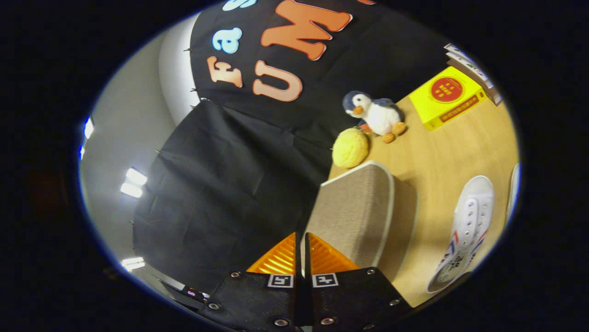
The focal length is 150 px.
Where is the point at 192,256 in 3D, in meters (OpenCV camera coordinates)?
(-0.779, 0.704, 0.717)

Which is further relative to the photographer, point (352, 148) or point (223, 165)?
point (223, 165)

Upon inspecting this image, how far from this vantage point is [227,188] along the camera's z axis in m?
0.961

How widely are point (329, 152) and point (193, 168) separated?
107.3 cm

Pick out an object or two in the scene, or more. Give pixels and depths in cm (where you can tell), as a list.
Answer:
- wooden table (441,152)
- storage box (354,212): 23.0 cm

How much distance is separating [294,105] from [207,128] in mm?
762

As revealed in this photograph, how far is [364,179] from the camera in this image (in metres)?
0.246

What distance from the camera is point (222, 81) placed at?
0.820 meters

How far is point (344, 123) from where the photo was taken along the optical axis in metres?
0.870

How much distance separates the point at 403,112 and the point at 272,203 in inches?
37.81

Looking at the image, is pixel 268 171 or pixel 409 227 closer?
pixel 409 227

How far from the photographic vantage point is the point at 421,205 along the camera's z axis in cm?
24.2

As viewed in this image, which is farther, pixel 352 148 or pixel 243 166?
pixel 243 166

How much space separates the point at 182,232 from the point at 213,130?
3.115 ft

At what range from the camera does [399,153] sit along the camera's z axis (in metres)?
0.387

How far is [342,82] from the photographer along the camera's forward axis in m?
0.584

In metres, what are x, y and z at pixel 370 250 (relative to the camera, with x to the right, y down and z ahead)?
(0.106, 0.134, 0.180)

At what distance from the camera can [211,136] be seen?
1047 millimetres
